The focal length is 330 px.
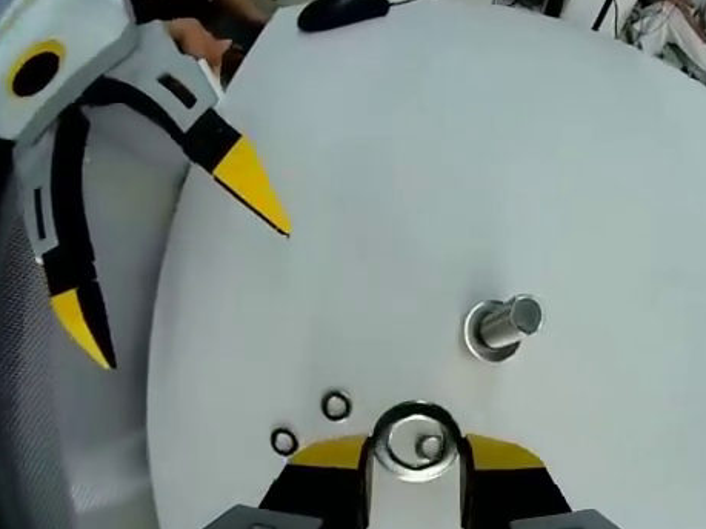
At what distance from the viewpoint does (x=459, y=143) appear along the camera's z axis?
22.8 centimetres

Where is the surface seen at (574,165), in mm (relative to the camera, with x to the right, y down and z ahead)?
(174, -86, 210)

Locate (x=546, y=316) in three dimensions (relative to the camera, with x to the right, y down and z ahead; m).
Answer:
(0.122, 0.031, 0.178)

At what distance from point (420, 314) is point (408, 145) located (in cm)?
12.8

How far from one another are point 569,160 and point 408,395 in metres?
0.220

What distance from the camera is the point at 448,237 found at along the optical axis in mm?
204

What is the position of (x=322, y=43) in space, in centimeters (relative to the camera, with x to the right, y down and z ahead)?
(-4.3, -24.1, 29.7)

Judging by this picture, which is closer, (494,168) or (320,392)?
(320,392)

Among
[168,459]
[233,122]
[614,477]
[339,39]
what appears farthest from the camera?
[339,39]

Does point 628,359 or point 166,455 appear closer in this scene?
point 628,359

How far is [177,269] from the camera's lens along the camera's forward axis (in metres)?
0.227

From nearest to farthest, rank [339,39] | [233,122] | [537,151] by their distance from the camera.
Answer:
[537,151]
[233,122]
[339,39]

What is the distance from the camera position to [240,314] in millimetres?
208

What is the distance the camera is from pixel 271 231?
0.224 meters

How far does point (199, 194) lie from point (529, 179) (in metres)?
0.260

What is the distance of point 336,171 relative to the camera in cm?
23.3

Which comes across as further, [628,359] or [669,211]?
[669,211]

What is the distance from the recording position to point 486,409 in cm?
16.6

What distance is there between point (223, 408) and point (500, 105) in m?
0.318

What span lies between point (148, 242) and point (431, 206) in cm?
22.4

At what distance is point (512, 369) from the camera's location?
171 mm

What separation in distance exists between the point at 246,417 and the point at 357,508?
150 millimetres

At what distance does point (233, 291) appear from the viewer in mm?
214
